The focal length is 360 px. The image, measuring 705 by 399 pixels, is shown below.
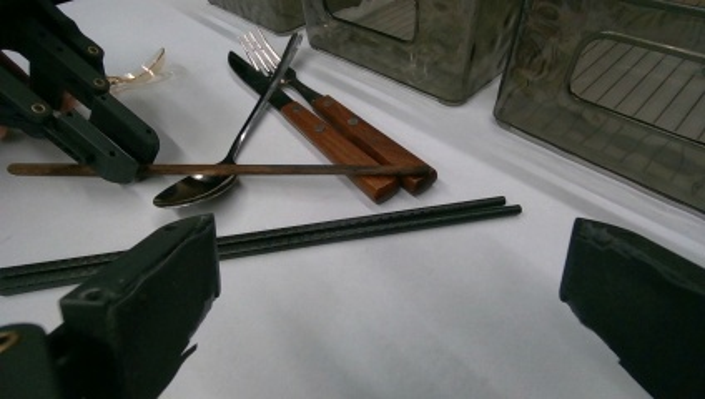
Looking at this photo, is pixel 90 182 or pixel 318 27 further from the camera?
pixel 318 27

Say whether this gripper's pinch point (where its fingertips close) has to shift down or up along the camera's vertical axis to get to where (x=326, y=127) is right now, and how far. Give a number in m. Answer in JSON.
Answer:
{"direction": "up", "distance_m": 0.048}

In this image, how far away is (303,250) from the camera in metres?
0.165

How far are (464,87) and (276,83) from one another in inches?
4.98

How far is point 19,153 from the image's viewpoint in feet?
0.782

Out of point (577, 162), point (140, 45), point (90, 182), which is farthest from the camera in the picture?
point (140, 45)

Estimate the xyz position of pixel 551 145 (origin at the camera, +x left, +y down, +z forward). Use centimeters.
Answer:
(-10.7, -2.9, 19.3)

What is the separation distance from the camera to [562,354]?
12.6 cm

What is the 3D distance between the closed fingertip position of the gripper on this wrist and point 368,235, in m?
0.056

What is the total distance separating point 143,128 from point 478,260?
0.189 m

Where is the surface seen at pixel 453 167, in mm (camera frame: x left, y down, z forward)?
(-54, -17, 192)

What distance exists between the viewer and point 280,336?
14.0cm

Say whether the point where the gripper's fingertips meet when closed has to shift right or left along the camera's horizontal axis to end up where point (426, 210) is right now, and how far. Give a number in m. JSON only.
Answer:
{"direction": "right", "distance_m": 0.026}

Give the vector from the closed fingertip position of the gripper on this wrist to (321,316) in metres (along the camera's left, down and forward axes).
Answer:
(0.021, 0.040, 0.031)

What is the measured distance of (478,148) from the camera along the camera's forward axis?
200mm

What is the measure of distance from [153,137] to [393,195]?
138 mm

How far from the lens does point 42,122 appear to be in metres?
0.173

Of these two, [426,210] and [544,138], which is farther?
[544,138]

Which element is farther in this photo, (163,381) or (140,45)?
(140,45)

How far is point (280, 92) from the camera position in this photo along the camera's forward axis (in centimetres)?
24.6

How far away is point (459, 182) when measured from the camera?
0.606 feet

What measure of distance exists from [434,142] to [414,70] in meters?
0.056

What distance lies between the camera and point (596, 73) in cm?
23.5

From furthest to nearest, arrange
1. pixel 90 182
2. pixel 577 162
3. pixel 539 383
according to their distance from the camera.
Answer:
1. pixel 90 182
2. pixel 577 162
3. pixel 539 383

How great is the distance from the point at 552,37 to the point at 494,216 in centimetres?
8.5

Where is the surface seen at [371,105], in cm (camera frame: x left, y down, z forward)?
(-1.3, -6.1, 23.6)

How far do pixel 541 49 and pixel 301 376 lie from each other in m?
0.176
